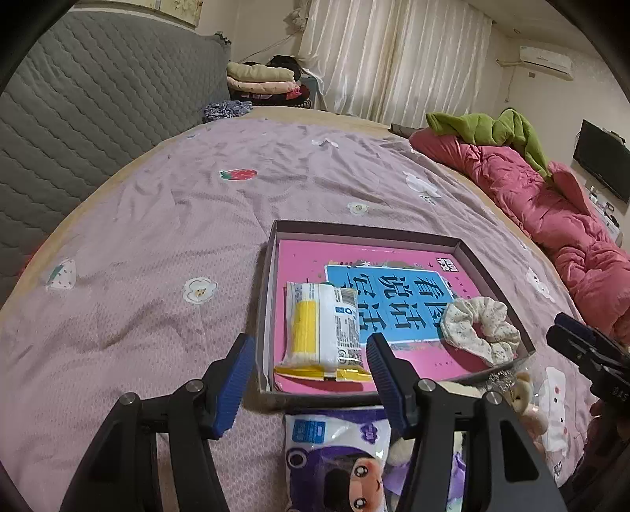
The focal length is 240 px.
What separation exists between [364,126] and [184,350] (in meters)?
1.39

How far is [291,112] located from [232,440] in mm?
1487

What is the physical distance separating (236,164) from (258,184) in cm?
11.8

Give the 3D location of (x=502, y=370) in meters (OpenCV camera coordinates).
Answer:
(0.197, 0.098, 0.179)

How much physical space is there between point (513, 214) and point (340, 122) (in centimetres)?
97.8

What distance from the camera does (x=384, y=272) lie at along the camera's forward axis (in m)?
0.30

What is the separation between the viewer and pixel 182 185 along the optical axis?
1.245ft

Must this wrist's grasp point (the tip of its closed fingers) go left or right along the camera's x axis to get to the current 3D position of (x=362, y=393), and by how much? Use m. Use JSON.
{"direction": "right", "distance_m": 0.035}

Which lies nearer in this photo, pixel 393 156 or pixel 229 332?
pixel 229 332

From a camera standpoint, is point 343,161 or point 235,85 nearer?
point 343,161

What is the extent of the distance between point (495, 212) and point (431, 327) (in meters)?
0.66

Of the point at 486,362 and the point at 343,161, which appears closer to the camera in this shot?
the point at 486,362

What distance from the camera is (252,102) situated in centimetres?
137.4

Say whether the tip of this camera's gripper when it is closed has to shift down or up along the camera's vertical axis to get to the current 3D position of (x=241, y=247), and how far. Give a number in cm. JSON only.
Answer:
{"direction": "up", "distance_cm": 6.9}

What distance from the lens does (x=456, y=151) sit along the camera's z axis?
80.1 cm

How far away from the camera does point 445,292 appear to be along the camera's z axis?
0.29 m

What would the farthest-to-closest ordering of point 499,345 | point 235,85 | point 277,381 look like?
1. point 235,85
2. point 499,345
3. point 277,381

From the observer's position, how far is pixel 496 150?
70.0 centimetres

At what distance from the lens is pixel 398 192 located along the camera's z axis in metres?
0.48

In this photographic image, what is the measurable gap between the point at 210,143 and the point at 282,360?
610 mm

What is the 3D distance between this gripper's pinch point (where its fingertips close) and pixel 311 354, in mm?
56

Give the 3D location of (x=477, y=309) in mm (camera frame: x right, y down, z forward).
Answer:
(200, 41, 242)

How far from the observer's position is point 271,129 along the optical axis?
2.328ft

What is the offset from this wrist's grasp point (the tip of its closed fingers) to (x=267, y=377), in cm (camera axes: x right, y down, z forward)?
(-3.5, 4.5, 4.4)

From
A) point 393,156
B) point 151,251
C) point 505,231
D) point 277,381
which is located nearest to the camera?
point 277,381

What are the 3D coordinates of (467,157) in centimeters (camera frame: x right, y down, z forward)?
(65.6, -49.7, 77.9)

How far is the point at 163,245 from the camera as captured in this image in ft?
0.86
